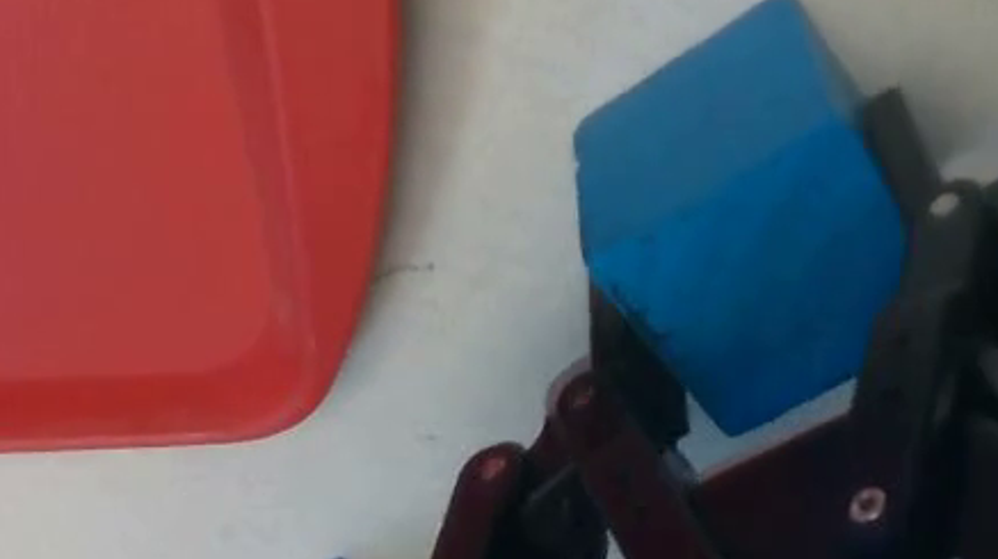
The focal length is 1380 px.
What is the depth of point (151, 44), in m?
0.25
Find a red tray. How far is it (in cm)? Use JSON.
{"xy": [122, 44], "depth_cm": 25.1}
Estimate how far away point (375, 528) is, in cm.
33.0
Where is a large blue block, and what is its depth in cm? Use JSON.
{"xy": [741, 224], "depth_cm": 22.1}
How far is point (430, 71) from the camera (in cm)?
25.8
